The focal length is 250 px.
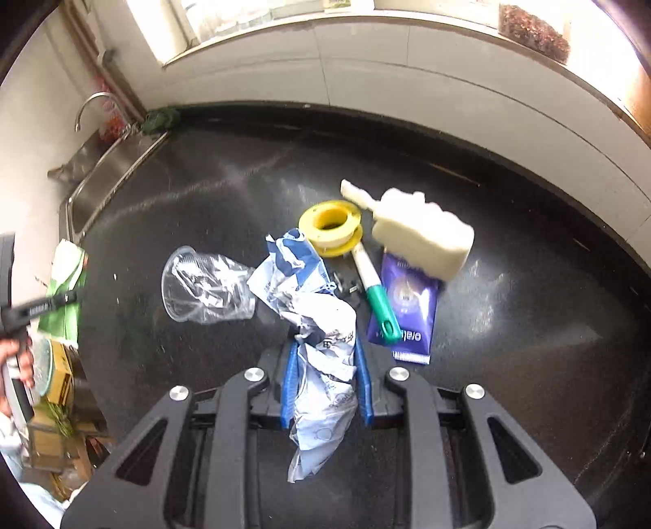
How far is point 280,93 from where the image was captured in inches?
12.74

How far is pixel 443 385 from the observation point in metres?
0.176

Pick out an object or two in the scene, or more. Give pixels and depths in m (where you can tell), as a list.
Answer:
- purple sachet (407, 309): 0.199 m
- crushed clear plastic cup (203, 287)
- crumpled white-and-blue plastic wrapper (321, 349): 0.100 m

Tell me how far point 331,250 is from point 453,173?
193mm

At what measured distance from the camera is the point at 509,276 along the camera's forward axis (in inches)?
8.15

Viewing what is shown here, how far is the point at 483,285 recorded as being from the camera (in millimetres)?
208

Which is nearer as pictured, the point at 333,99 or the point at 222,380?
the point at 222,380

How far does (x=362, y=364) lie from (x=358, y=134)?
1.029 feet

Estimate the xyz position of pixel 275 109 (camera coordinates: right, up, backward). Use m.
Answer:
(-0.084, 0.257, -0.342)

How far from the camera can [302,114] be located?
0.325 meters

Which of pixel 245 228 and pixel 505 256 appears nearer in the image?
pixel 505 256

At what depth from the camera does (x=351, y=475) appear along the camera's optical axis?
151 mm

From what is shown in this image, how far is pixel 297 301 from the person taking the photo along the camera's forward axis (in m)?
0.102

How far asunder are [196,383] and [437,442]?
236 mm

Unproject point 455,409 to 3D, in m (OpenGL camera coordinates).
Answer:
(0.041, -0.046, -0.063)

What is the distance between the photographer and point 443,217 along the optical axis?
0.569 feet

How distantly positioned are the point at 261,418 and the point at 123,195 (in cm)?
60.3
